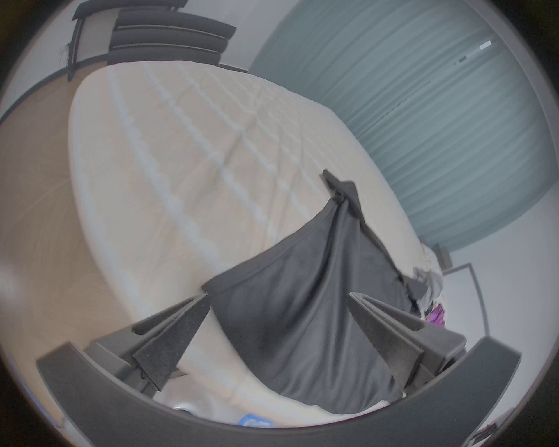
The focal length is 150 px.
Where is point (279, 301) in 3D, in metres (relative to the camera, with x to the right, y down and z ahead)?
(0.000, 0.079, 0.141)

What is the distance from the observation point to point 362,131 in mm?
1211

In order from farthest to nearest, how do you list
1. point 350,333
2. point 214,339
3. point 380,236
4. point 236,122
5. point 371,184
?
point 371,184 → point 380,236 → point 236,122 → point 350,333 → point 214,339

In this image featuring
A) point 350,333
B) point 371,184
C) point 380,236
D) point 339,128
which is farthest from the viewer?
point 339,128

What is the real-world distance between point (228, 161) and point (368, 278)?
317 millimetres

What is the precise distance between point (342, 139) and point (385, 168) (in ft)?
3.18

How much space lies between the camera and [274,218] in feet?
0.62

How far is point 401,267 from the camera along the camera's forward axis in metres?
0.43

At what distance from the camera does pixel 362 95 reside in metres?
1.03

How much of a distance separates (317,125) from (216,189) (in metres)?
0.52

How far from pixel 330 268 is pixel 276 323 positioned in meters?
0.11

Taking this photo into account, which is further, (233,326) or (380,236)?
(380,236)

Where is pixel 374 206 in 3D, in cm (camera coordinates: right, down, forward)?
(33.4, -6.0, 47.5)

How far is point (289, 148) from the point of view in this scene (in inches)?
11.29

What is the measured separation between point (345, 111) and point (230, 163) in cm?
160.8

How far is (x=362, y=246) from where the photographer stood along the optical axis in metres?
0.29

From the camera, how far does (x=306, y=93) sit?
1.30 meters

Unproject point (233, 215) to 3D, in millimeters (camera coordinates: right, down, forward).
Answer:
(-50, -8, 161)

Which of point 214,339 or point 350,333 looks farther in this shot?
point 350,333

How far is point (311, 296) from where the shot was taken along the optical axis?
0.546ft

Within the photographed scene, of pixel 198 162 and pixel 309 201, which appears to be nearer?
pixel 198 162

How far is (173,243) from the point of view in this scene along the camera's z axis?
0.12 metres

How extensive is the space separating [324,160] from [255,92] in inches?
10.60
